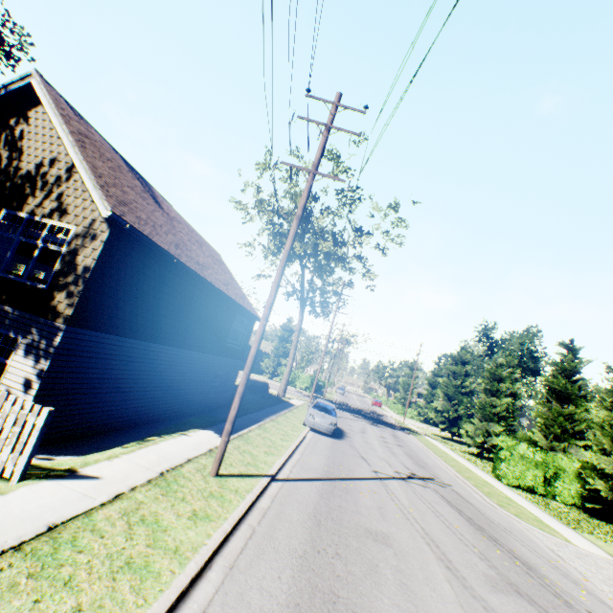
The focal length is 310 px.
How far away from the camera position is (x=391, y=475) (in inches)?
525

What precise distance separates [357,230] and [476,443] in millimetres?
23222

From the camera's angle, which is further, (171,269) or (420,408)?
(420,408)

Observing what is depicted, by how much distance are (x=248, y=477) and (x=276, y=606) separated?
4.09 meters

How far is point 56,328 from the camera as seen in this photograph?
28.4 feet

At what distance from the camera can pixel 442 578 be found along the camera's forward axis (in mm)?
6367

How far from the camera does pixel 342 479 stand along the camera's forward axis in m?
10.9

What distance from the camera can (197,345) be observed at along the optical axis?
52.6ft

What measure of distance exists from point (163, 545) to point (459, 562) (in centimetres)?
683

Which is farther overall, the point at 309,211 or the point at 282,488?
the point at 309,211

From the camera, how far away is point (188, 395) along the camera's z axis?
16406 millimetres

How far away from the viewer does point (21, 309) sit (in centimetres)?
895

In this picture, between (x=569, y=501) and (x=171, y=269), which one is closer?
(x=171, y=269)

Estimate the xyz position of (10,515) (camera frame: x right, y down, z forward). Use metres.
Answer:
(-4.26, 3.01, 4.40)

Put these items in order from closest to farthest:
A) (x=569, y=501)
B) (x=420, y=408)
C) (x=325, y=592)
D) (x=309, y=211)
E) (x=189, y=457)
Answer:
(x=325, y=592), (x=189, y=457), (x=569, y=501), (x=309, y=211), (x=420, y=408)

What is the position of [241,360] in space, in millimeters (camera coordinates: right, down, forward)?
(-4848, 4058, 22984)

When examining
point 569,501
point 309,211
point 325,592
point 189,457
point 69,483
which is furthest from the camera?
point 309,211

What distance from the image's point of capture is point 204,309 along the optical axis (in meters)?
15.8

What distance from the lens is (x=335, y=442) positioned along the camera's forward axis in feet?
55.5

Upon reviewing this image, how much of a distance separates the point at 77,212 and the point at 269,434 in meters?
11.0

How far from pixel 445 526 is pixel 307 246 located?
72.3 feet

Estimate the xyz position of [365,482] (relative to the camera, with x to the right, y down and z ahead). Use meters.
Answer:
(2.17, 6.48, 11.30)

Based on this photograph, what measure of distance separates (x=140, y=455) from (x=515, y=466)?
71.9 ft
